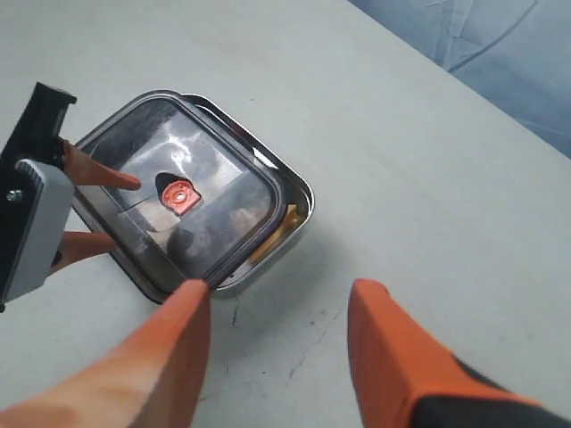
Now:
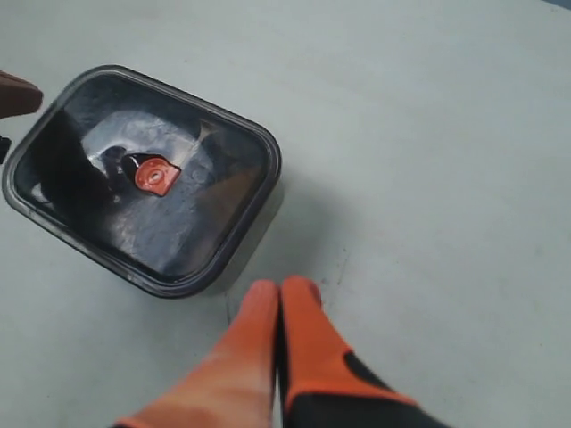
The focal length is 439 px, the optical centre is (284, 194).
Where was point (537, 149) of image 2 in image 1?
[520, 259]
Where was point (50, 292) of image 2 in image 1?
hidden
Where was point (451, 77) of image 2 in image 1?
[466, 181]
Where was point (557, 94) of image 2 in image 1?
[545, 221]
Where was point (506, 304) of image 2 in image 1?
hidden
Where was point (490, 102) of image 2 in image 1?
[492, 211]
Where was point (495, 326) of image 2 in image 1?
hidden
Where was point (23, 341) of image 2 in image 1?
[46, 289]
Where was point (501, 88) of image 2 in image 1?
[504, 203]
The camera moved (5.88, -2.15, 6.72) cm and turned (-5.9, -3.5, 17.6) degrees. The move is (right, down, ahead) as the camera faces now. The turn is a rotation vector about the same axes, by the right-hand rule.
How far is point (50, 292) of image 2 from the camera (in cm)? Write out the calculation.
Match in image 1: hidden, so can't triangulate
Depth ~ 41.8 cm
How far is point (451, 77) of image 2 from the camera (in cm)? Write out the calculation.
Match in image 1: (466, 181)
Lens distortion: small
With the camera's turn undone = (466, 181) rotated by (5.9, 3.5, -17.6) degrees = (481, 74)
Disparity in x = 481 - 451 = 30 px
Pixels from centre = 481 - 284 = 197 px
Depth = (focal length * move right - pixels from centre * move ahead) / disparity = (439 * 5.88 - 197 * 6.72) / 30 = (2581.32 - 1323.84) / 30 = 1257.48 / 30 = 41.9 cm
